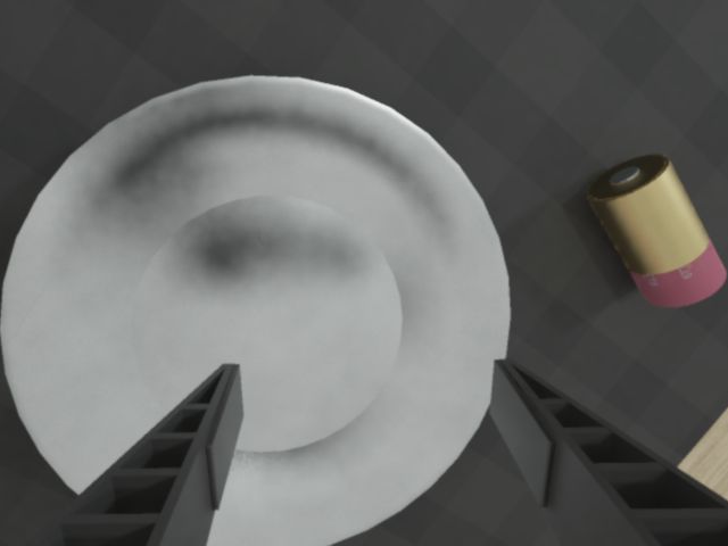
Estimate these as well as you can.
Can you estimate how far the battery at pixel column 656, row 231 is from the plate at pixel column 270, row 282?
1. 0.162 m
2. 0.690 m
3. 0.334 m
1
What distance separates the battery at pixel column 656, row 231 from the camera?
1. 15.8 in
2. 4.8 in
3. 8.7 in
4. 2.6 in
3
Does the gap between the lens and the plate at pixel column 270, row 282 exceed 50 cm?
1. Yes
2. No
2
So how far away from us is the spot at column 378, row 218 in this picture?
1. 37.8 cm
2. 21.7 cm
2
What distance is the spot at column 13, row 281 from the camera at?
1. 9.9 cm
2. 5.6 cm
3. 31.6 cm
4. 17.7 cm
4
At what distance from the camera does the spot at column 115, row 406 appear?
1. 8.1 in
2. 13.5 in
1
